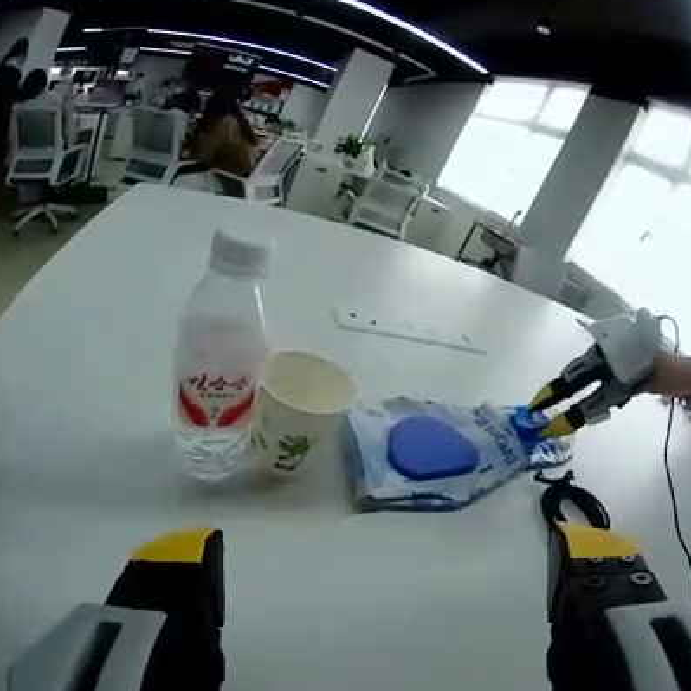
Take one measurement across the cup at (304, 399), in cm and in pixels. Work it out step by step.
Actual size ≈ 9.2 cm
Endpoints: (288, 474), (315, 356)
Size in the image = √((315 − 288)² + (474 − 356)²) = 121 px
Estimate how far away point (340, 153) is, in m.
3.147
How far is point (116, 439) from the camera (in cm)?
22.1
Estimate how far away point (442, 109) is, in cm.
407.1
